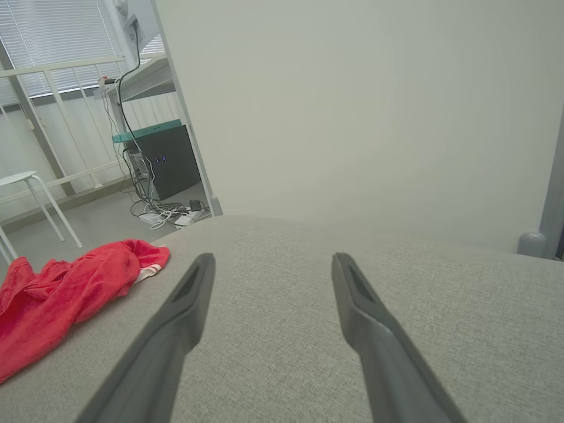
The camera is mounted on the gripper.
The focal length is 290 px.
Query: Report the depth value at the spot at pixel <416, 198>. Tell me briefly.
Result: Approximately 63.7 centimeters.
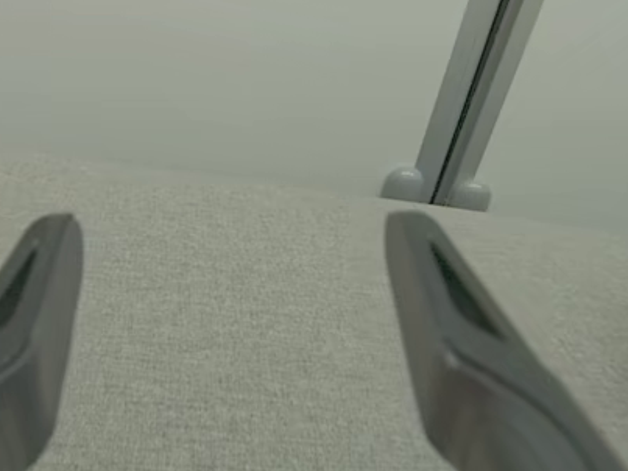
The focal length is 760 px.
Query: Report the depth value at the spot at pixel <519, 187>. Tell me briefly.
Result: Approximately 81.2 centimeters.
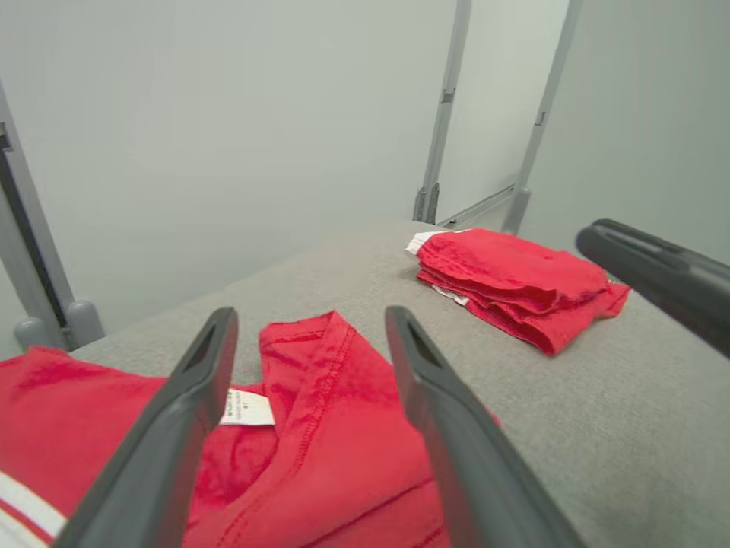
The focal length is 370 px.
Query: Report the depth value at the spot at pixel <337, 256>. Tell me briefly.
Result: Approximately 48.3 centimeters.
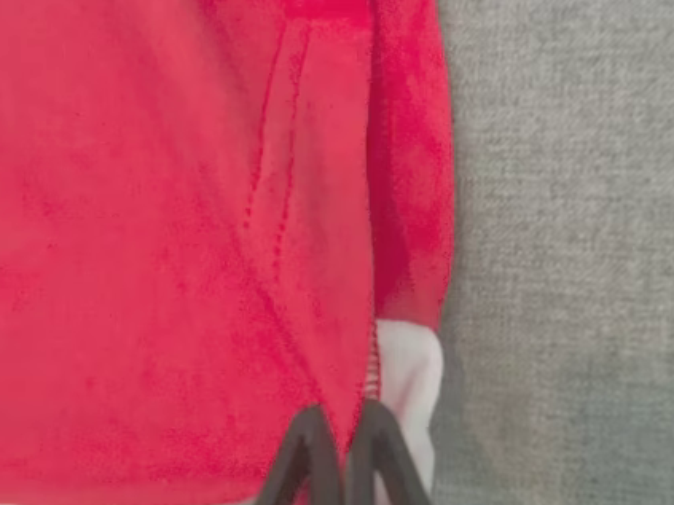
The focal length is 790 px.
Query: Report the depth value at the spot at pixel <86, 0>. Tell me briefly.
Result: Approximately 18.3 centimeters.
